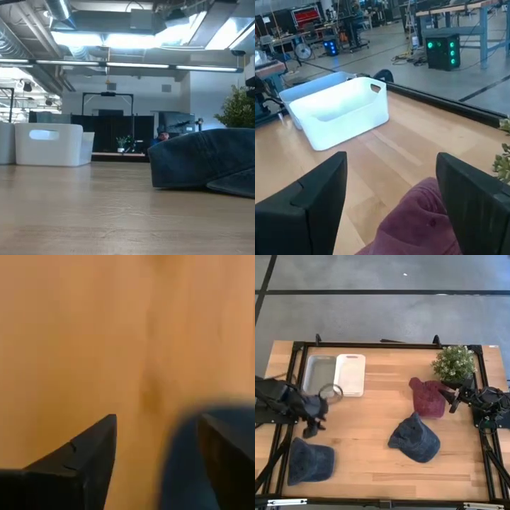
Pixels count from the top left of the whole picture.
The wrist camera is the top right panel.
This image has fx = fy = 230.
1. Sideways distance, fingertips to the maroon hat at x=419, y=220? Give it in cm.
It comes to 3.2 cm right.
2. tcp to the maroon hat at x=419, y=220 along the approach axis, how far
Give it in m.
0.069 m more.
